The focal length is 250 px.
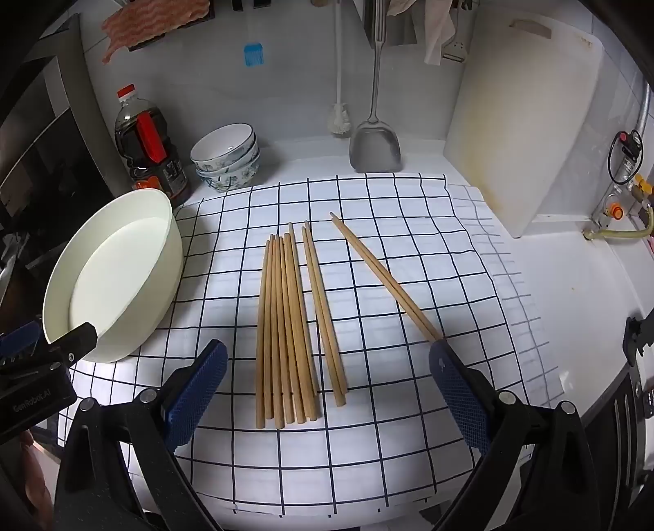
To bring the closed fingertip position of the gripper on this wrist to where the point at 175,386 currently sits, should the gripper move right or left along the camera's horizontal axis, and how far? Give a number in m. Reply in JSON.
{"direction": "left", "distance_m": 0.055}

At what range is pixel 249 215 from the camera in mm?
363

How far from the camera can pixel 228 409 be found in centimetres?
21.6

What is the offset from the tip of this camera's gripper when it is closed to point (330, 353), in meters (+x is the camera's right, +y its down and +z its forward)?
(0.001, 0.040, 0.121)

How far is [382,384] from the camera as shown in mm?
232

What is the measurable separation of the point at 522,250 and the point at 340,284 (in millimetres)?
318

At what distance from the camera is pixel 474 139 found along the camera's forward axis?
0.366 meters

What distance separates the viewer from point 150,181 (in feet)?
1.071

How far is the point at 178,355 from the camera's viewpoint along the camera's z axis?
0.807 feet

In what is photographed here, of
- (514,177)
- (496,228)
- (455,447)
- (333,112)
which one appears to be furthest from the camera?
(333,112)

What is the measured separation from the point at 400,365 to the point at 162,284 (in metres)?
0.278

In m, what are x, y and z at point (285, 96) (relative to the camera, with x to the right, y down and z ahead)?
(-0.077, -0.326, 0.359)

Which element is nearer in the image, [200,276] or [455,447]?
[455,447]

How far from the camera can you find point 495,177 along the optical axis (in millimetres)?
346

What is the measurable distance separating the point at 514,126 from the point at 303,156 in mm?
400

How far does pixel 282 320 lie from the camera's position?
0.884 ft

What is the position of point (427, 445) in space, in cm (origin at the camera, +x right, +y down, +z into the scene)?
(9.5, 16.0, 19.0)

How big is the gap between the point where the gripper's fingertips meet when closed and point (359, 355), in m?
0.132

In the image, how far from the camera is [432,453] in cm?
18.4

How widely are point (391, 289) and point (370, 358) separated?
0.085 m

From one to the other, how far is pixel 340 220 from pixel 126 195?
0.372 meters

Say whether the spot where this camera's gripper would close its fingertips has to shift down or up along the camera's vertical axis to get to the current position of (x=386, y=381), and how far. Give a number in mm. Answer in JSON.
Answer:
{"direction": "down", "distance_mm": 66}

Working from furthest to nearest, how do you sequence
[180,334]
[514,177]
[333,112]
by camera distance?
1. [333,112]
2. [514,177]
3. [180,334]

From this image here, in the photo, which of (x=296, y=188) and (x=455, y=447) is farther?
(x=296, y=188)

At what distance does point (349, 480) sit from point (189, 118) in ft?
1.924

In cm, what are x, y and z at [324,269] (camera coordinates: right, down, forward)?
(-0.5, -1.2, 31.1)
